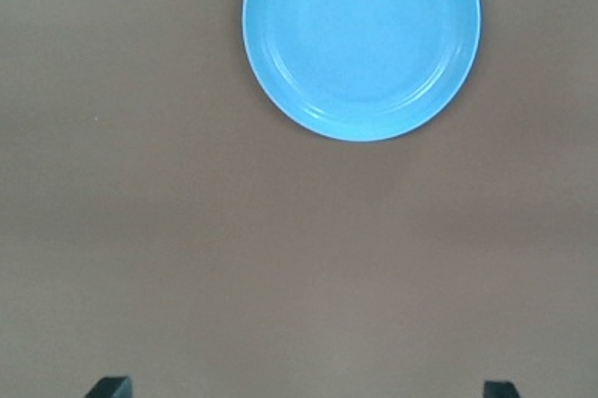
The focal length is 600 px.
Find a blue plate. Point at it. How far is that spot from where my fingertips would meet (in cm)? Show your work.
Where the fingertips would meet: at (313, 395), depth: about 16.4 cm
Blue plate: at (360, 3), depth: about 51.0 cm
Ahead = object depth - fingertip depth = 51.0 - 16.4 = 34.6 cm
Right of the fingertips: about 1.7 cm
Down from the fingertips: about -21.0 cm
Distance = sqrt(ahead^2 + right^2 + down^2) = sqrt(34.6^2 + 1.7^2 + (-21.0)^2) = 40.5 cm
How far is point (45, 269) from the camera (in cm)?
61.0
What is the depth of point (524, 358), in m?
0.628
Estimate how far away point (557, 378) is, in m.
0.636
